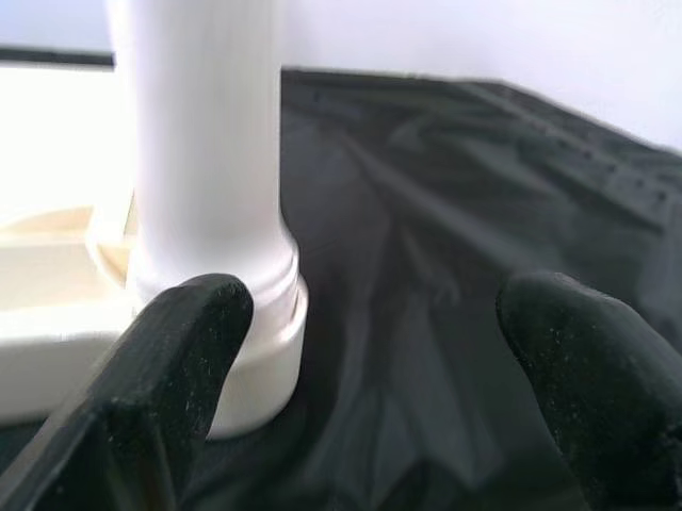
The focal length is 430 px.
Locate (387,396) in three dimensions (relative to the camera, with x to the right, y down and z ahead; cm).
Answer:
(1.8, 5.5, 15.9)

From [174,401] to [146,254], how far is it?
66 mm

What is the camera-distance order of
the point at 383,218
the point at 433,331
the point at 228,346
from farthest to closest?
the point at 383,218, the point at 433,331, the point at 228,346

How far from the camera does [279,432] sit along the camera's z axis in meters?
0.143

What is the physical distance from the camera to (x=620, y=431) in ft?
0.209

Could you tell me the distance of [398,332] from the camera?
18.9 centimetres

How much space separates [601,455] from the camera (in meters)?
0.067

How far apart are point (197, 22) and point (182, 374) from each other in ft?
0.229

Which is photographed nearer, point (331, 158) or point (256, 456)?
point (256, 456)

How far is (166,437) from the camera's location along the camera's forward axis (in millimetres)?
62

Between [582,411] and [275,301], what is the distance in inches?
3.10

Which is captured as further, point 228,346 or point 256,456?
point 256,456

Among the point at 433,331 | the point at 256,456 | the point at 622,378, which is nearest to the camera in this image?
the point at 622,378

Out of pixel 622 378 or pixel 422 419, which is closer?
pixel 622 378

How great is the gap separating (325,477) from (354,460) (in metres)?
0.011

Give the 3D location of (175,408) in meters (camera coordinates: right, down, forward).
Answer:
(-0.025, 0.024, 0.064)

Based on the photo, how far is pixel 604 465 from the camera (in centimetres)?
6.7

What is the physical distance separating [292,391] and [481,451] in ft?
0.220

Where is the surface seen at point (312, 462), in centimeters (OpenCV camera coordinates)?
(-0.8, 6.8, 13.6)

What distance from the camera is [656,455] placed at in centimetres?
5.7

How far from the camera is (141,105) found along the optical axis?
0.098 metres

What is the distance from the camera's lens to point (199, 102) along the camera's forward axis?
9.5cm
